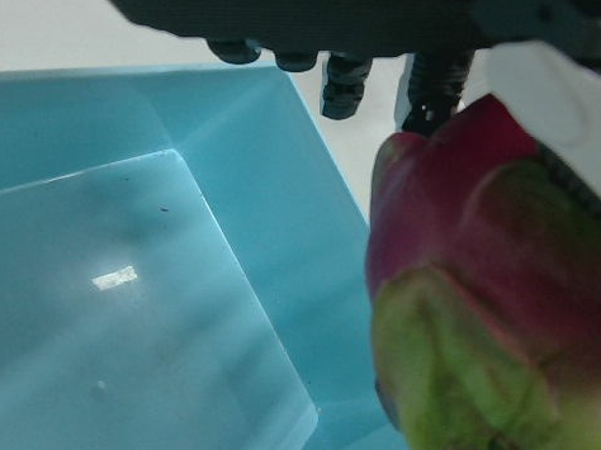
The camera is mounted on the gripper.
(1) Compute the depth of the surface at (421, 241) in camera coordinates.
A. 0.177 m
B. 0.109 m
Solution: B
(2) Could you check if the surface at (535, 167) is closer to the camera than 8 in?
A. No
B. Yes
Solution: B
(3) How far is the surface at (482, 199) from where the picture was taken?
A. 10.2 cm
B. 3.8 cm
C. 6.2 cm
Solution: A
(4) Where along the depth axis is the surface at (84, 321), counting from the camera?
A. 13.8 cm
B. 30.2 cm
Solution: B
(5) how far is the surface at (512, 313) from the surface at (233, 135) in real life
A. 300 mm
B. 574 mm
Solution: A
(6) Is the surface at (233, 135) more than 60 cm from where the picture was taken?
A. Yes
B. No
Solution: B
